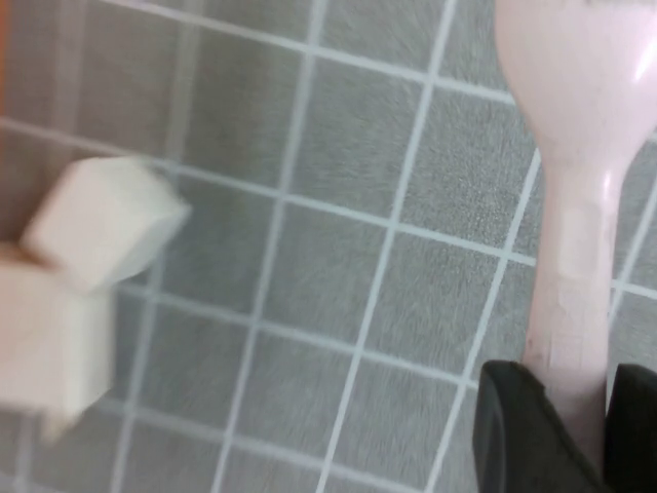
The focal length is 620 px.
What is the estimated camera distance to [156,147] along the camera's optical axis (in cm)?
25.1

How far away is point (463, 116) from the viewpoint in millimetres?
231

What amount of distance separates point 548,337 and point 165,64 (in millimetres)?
181

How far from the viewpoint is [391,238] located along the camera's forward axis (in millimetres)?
247

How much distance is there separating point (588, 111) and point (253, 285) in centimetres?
16.9

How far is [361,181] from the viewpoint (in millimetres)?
243

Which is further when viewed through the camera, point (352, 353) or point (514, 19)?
point (352, 353)

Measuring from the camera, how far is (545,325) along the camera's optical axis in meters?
0.127

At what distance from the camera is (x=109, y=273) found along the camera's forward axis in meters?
0.246

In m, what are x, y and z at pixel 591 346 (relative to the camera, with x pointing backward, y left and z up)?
(-0.125, -0.053, -0.018)

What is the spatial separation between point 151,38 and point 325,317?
13.0 centimetres

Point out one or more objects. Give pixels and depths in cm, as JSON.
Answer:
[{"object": "spoon", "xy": [580, 154], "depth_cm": 12.0}]

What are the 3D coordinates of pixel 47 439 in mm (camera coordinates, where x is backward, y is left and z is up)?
(-290, 128, -86)

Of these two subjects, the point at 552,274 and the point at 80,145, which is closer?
the point at 552,274

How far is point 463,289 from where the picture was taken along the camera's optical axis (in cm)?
24.7

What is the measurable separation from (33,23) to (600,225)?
22.6cm

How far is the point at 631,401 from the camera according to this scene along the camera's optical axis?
4.02 inches

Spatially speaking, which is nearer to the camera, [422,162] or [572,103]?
[572,103]
